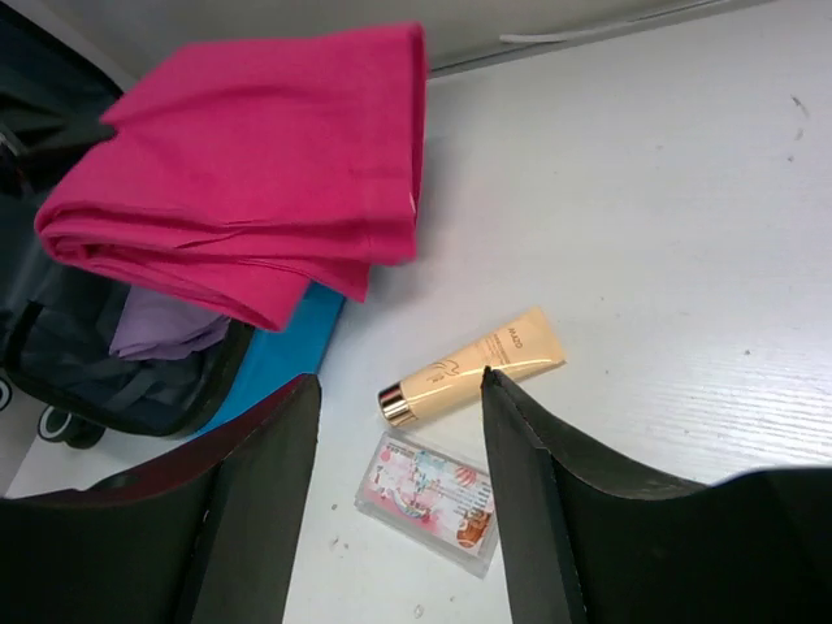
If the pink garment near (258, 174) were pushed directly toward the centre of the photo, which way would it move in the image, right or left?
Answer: right
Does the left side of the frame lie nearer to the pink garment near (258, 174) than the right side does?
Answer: yes
